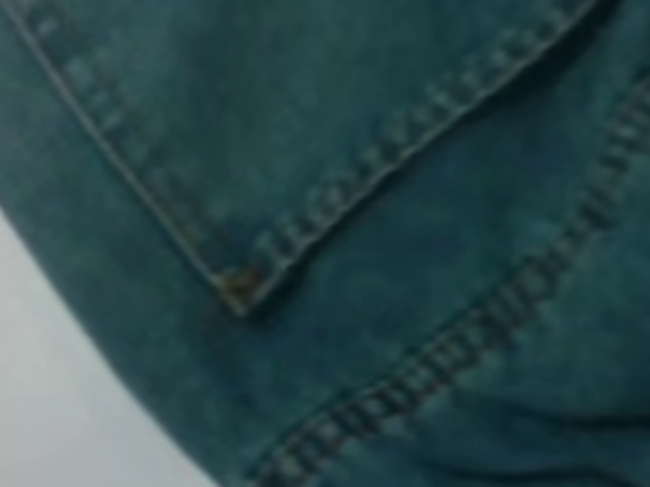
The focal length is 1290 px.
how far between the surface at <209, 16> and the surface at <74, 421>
4 inches.
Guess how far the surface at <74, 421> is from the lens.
12 inches.
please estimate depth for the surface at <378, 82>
12 inches.
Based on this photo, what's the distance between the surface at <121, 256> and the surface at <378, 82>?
3 inches.
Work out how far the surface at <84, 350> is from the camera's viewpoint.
12 inches.
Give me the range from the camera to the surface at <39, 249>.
12 inches.
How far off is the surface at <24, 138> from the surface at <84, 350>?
2 inches.
